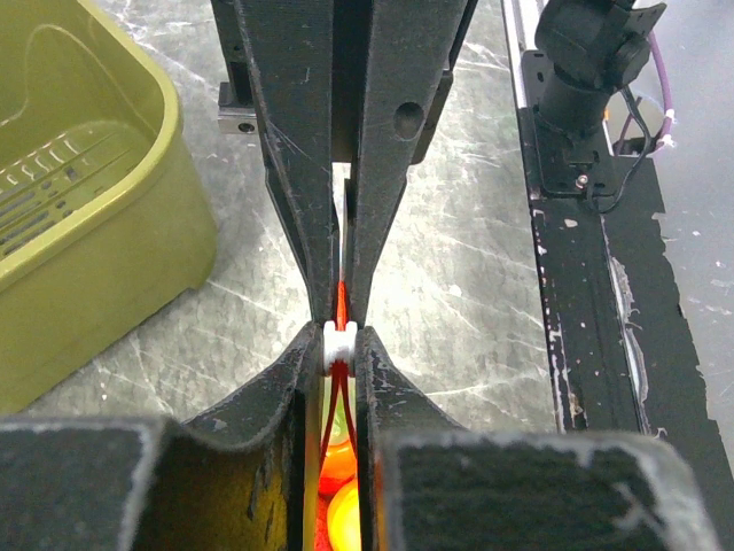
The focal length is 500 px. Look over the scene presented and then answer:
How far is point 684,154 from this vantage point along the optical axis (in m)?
0.486

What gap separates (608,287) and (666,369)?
7.8cm

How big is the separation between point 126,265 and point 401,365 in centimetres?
21.8

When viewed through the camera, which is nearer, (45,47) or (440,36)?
(440,36)

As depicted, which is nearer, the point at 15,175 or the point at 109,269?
the point at 109,269

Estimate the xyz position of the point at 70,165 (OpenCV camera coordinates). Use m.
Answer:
(-0.295, -0.109, 0.488)

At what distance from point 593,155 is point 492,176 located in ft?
0.319

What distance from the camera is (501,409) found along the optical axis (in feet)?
1.255

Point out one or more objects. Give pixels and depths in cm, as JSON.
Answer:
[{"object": "zipper", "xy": [341, 301], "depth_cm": 14.7}]

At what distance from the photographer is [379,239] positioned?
0.142 meters

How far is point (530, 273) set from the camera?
0.435m

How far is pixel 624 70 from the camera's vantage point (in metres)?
0.396

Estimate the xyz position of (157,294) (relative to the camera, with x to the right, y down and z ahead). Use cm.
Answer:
(-16.8, 1.5, 39.4)

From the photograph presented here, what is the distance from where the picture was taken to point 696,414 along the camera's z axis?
370 millimetres

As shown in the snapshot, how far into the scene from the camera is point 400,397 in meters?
0.091

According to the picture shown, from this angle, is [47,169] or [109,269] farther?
[47,169]

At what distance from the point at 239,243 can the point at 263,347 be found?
4.19 inches

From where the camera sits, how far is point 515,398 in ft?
1.266
